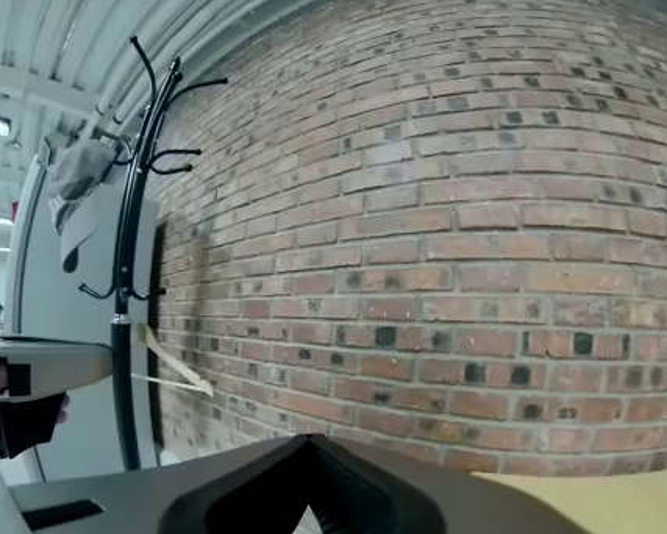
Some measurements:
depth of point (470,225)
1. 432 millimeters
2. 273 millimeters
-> 1
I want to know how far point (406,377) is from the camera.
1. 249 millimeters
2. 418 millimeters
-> 2
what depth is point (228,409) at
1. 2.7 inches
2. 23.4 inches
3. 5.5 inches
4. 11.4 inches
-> 2
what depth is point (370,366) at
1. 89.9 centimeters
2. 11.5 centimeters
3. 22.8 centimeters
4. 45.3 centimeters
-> 4
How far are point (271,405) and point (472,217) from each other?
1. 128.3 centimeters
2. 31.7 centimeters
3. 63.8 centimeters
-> 3
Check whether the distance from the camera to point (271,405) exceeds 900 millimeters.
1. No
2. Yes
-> 1
